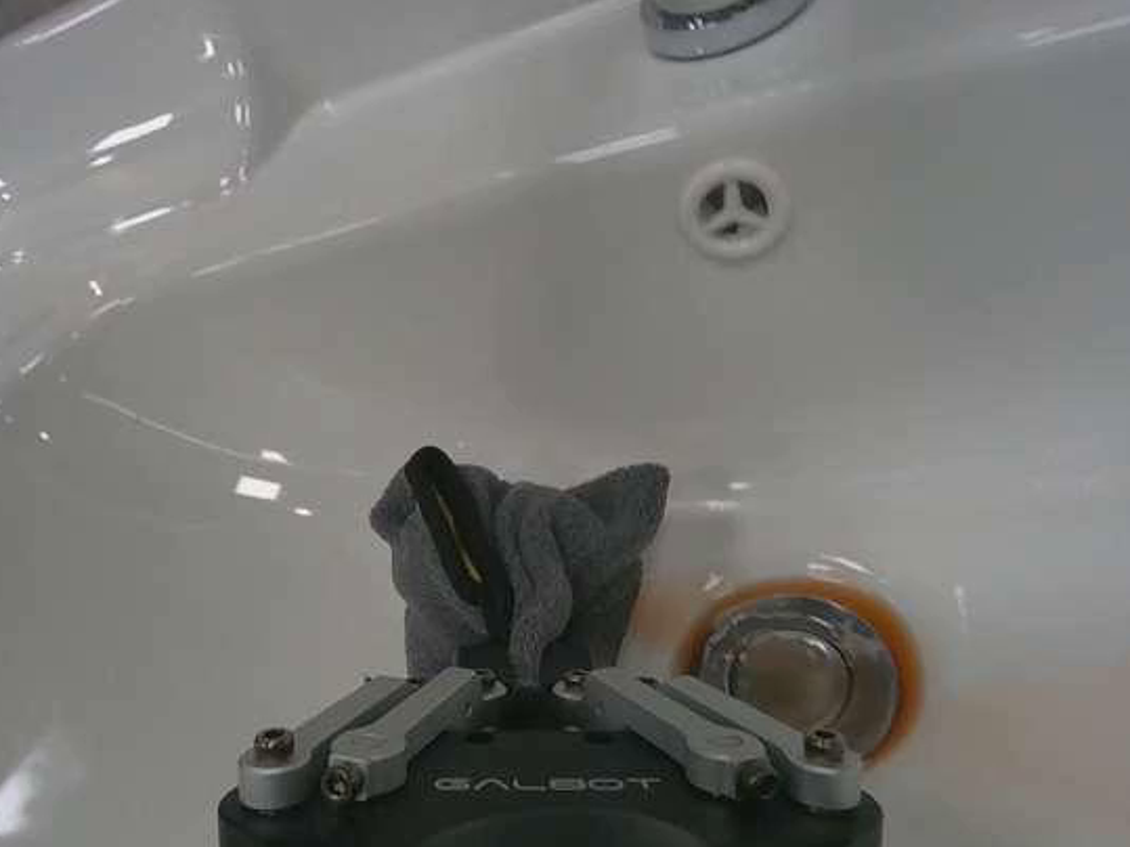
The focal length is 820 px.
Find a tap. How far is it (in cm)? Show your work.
Pixel: (705, 9)
Edges: (642, 11), (799, 11)
Span in pixels = 799 - 642 = 157 px
Physical span ~ 4.4 cm
Depth = focal length * physical span / span in pixels = 820 * 4.4 / 157 = 23.0 cm
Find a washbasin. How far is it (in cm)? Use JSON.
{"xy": [202, 254], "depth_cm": 30.7}
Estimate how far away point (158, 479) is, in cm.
31.1
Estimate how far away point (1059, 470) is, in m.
0.223
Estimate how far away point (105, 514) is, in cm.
30.3
